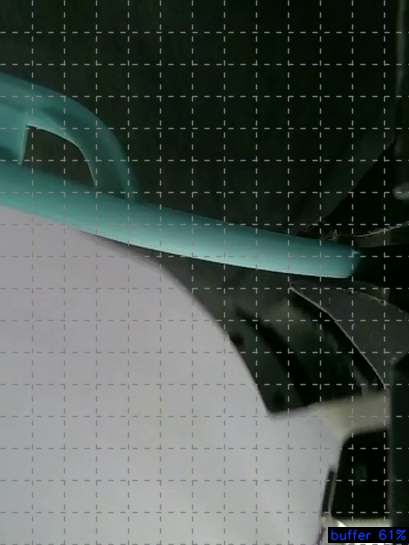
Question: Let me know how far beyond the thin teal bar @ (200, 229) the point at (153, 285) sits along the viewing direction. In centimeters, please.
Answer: 77.7 cm

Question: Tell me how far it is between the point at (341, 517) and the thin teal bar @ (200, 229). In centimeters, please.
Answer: 16.2 cm

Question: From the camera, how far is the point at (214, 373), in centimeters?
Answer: 87.4 cm

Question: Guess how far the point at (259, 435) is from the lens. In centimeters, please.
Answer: 88.1 cm

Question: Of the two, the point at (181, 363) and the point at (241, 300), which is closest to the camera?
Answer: the point at (241, 300)

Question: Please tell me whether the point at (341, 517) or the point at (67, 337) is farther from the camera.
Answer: the point at (67, 337)

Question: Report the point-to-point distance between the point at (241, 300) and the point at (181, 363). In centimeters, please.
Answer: 69.8 cm

